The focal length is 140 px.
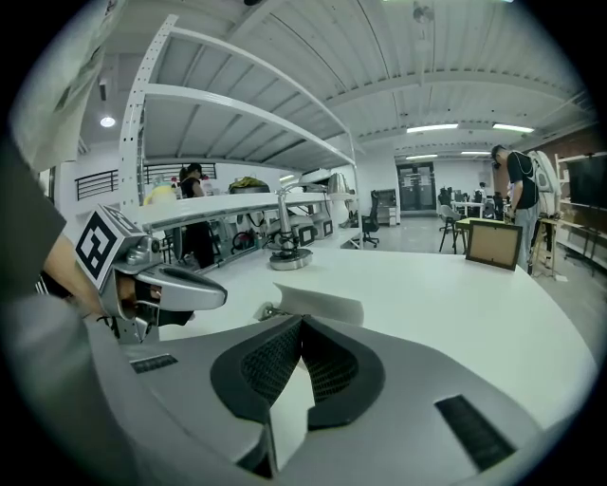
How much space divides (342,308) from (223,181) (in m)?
5.548

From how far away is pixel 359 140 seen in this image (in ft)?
11.234

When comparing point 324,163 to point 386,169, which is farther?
point 386,169

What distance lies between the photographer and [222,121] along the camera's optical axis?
1.670 ft

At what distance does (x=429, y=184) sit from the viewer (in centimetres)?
365.9

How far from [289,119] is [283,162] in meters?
0.452

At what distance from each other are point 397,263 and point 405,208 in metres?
5.107

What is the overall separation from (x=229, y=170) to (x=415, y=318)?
18.258 ft

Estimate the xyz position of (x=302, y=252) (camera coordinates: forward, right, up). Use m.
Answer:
(0.488, -0.003, -0.034)

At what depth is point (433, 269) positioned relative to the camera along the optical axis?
0.287 m

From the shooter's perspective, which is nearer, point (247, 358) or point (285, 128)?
point (247, 358)

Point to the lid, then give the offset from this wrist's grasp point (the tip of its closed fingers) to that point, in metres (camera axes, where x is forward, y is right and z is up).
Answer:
(318, 305), offset (0.087, 0.029, -0.035)

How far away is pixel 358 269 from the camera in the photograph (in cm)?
37.8

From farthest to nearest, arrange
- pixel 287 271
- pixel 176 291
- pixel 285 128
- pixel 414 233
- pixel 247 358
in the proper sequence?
pixel 414 233
pixel 285 128
pixel 287 271
pixel 176 291
pixel 247 358

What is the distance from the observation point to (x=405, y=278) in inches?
11.23

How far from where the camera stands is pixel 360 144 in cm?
364.7

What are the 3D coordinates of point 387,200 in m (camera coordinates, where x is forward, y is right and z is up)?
(4.075, 2.680, 1.344)

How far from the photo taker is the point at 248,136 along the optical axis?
71.6 centimetres
